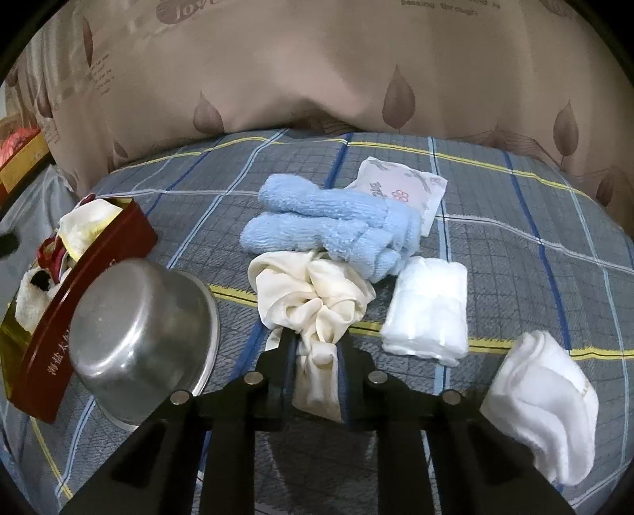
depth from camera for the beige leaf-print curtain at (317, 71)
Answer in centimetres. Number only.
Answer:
23.0
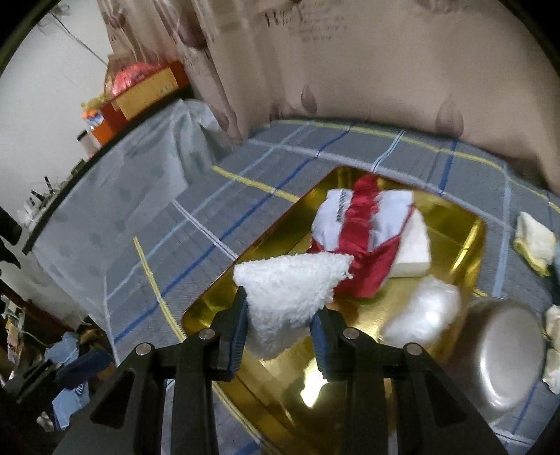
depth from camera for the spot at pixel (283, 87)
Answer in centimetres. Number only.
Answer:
43.2
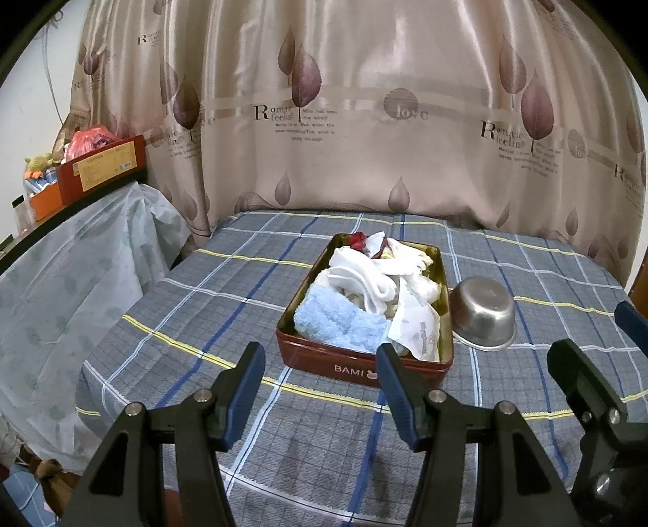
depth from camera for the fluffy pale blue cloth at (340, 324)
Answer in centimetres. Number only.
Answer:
23.9
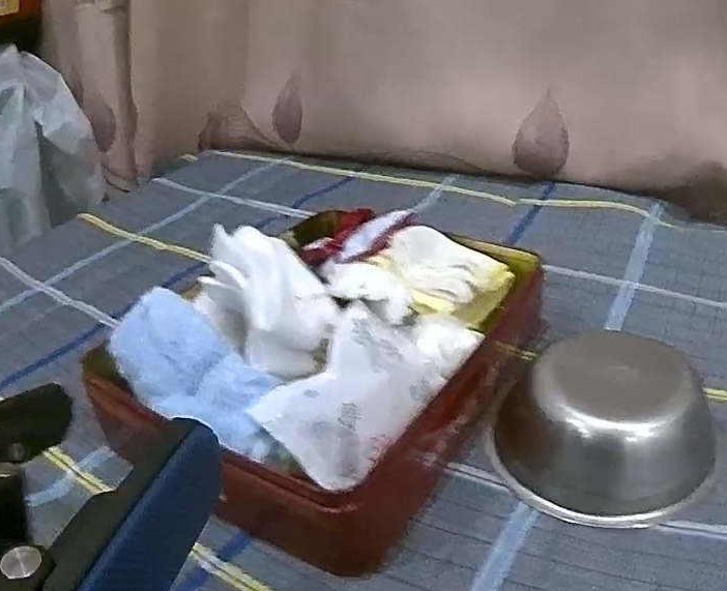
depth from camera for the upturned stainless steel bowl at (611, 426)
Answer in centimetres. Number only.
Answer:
26.7
